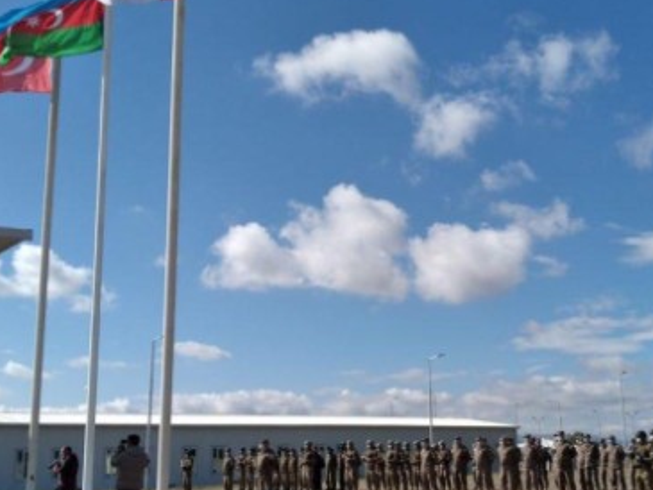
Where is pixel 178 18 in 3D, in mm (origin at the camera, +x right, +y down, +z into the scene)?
(-1544, -2364, 9565)

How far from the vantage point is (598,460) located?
85.2ft

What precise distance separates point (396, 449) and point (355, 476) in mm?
2740

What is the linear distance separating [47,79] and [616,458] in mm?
20258

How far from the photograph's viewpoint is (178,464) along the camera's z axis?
188ft

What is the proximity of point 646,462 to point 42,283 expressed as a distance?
1553 cm

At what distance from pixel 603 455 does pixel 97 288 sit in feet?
66.9

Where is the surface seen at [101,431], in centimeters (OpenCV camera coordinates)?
(-1274, 1064, 5130)

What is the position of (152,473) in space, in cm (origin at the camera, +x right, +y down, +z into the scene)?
(-961, 1270, 4998)

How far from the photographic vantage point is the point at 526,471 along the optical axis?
27.2 metres

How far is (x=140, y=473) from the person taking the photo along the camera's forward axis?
586 inches

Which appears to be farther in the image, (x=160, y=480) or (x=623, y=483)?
(x=623, y=483)

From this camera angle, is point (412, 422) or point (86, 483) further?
point (412, 422)

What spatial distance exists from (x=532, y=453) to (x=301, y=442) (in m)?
33.8

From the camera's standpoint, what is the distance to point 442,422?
7355cm

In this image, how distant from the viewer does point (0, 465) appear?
46.1m

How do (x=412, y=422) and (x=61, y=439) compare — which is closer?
(x=61, y=439)

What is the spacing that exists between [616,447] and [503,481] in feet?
12.1

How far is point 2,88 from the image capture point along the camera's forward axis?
1230cm

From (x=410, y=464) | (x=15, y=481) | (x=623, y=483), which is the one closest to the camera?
(x=623, y=483)

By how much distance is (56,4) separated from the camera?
11640mm

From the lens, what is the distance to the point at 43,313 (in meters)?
11.2

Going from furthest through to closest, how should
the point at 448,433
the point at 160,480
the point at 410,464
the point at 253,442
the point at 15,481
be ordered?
the point at 448,433 > the point at 253,442 > the point at 15,481 > the point at 410,464 > the point at 160,480
